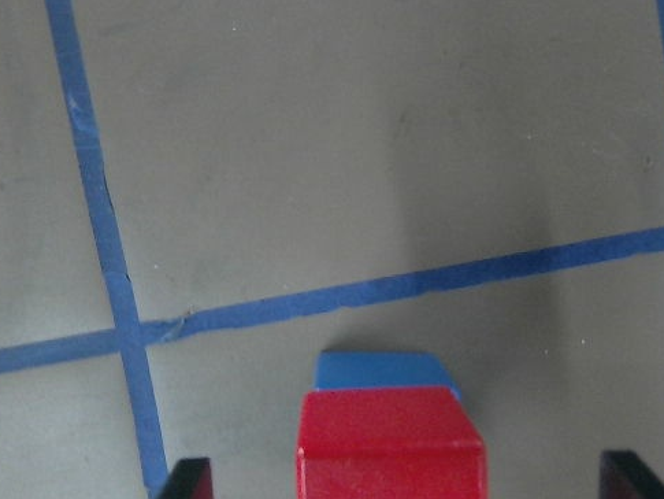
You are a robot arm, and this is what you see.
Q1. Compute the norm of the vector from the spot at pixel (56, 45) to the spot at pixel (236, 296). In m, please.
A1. Estimated: 0.121 meters.

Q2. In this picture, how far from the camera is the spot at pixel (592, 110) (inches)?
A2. About 9.9 inches.

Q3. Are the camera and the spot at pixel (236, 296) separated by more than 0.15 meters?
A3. Yes.

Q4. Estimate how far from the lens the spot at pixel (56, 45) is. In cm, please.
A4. 25.1 centimeters from the camera.

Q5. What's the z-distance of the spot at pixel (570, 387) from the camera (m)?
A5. I'd estimate 0.262 meters.

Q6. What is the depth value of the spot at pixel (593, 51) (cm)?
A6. 25.0 centimeters.

